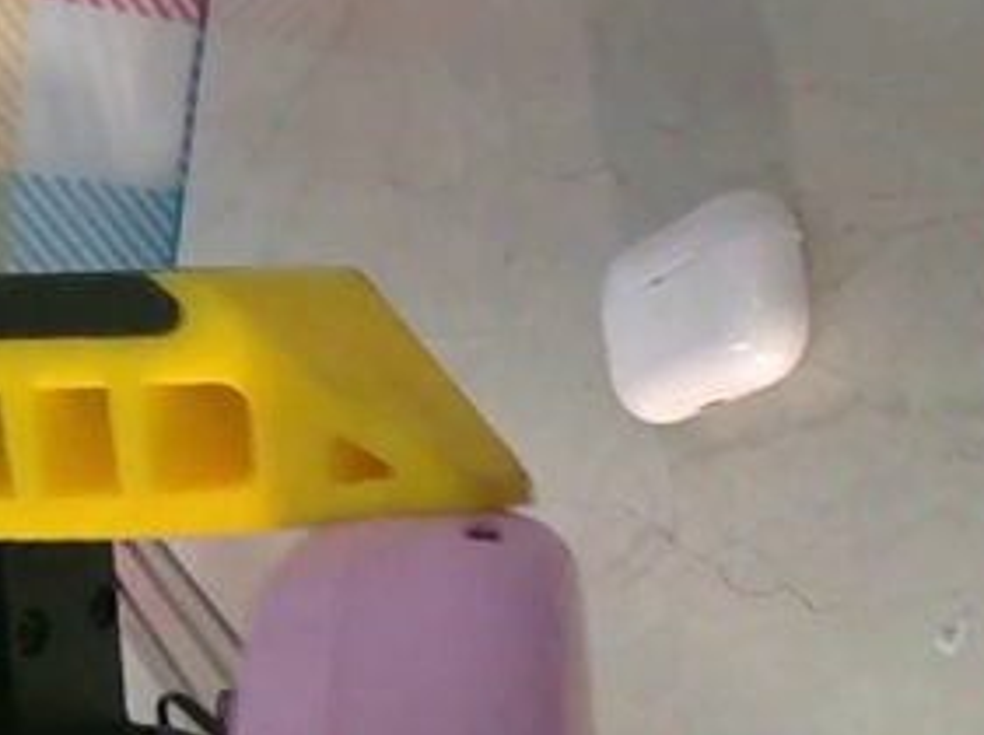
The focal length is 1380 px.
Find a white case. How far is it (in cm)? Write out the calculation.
Pixel: (705, 306)
Opposite edges: (673, 224), (741, 397)
Span in pixels = √((741 − 673)² + (397 − 224)²) = 186 px
Real span ≈ 4.3 cm
Depth = focal length × real span ÷ span in pixels = 1380 × 4.3 ÷ 186 = 31.9 cm
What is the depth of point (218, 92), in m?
0.65
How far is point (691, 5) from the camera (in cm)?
34.2
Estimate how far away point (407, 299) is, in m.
0.47
